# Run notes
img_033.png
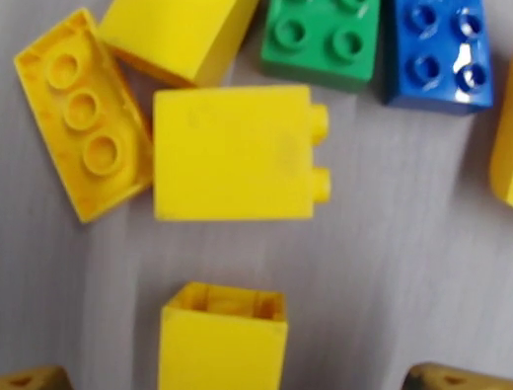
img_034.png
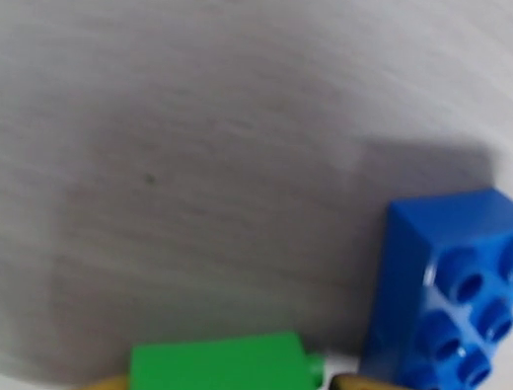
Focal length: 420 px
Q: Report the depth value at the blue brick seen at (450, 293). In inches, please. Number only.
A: 2.7
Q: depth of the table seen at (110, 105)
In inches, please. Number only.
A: 2.6
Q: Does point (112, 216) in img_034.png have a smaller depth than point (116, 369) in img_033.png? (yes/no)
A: yes
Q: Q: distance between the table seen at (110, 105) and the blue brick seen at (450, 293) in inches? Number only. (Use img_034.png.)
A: 2.7
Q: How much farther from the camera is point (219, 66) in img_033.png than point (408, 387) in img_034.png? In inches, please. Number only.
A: 1.3
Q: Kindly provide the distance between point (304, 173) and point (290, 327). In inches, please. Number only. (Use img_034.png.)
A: 1.5
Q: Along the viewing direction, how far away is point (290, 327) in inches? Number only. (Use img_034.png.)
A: 3.7
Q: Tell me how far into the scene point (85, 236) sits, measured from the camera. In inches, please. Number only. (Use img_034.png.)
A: 3.0
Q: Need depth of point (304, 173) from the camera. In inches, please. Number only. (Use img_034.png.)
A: 3.1
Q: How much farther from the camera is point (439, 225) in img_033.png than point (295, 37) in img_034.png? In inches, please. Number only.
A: 2.3
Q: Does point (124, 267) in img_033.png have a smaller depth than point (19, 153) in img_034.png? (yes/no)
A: no
